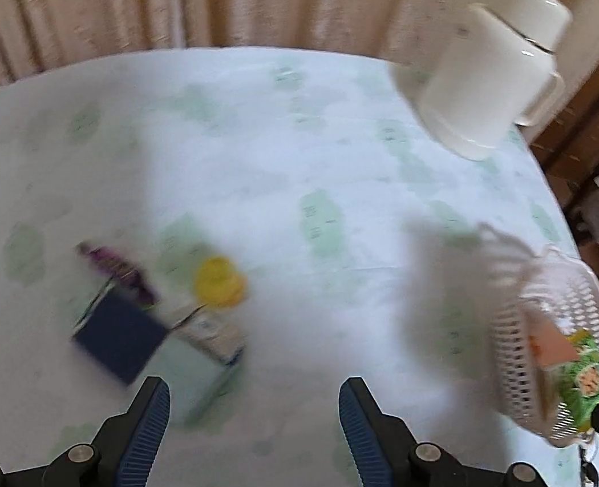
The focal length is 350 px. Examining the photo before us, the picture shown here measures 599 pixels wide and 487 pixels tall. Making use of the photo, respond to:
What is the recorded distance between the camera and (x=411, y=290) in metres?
0.30

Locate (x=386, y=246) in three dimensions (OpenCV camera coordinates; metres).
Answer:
(0.080, 0.002, 0.319)

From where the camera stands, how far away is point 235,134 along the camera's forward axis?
1.137ft

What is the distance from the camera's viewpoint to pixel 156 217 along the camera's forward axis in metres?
0.29

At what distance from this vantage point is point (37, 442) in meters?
0.18

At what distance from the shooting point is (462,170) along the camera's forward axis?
397 mm

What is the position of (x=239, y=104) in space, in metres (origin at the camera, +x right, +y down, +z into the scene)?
(-0.063, -0.158, 0.369)

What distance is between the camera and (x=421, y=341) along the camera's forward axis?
0.927 ft

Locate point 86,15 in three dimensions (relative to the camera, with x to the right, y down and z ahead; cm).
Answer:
(-49.1, -59.8, 61.9)

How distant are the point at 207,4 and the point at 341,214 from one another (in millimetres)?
748

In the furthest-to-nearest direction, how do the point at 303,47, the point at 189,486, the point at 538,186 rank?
the point at 303,47 → the point at 538,186 → the point at 189,486

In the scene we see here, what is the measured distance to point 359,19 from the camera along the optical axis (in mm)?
835

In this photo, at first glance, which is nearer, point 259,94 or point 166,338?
point 166,338

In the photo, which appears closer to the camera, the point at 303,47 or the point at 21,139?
the point at 21,139

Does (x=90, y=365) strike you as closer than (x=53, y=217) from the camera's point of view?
Yes

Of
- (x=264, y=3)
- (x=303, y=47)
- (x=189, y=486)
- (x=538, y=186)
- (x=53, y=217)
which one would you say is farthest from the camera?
(x=303, y=47)

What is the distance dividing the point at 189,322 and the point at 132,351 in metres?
0.05

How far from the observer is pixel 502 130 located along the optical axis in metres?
0.38

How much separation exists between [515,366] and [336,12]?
87.5 cm

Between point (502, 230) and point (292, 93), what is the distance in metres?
0.29

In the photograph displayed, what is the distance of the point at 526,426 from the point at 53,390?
38.6cm

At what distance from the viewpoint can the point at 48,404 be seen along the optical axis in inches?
7.68

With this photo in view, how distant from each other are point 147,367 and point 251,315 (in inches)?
3.50
